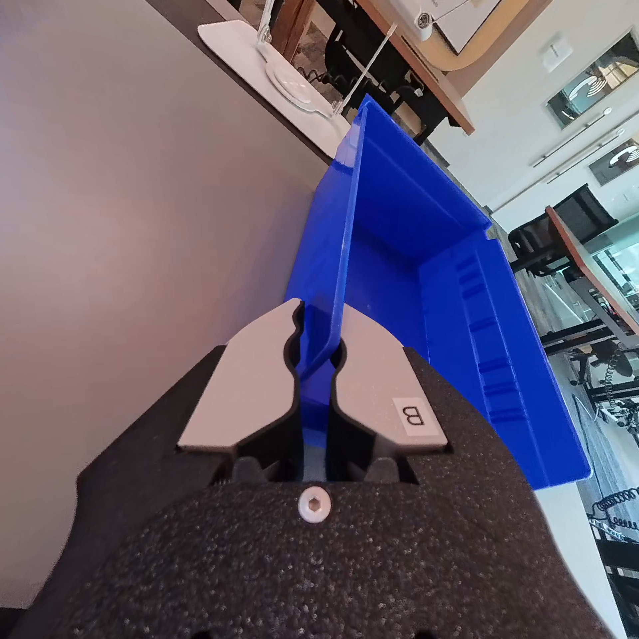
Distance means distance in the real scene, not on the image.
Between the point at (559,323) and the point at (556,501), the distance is 4.805 m.
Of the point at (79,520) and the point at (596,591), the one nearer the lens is the point at (79,520).
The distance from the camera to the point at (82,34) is 0.217 m.
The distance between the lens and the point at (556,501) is 0.336 m.
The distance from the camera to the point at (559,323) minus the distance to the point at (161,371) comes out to 3.760 m.
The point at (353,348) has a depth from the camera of 0.095 m.
